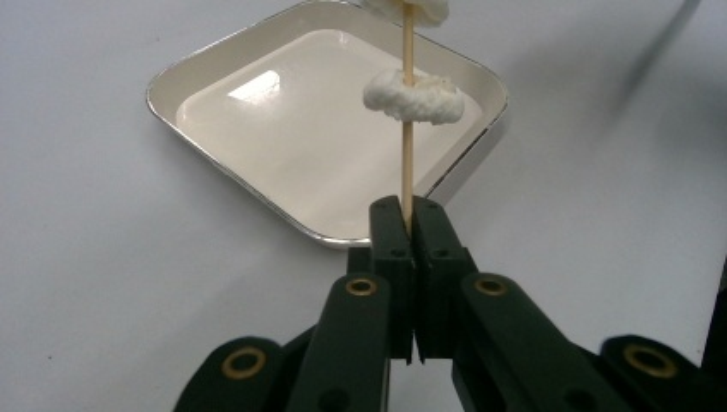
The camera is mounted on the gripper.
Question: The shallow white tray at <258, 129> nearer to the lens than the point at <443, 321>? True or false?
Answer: False.

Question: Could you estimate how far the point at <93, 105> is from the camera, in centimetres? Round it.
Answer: About 20 cm.

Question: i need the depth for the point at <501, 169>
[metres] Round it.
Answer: About 0.20 m.

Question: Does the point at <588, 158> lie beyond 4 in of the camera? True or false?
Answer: True.

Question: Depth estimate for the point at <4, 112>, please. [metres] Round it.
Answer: About 0.19 m.

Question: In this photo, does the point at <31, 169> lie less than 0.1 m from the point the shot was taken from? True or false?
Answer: False.

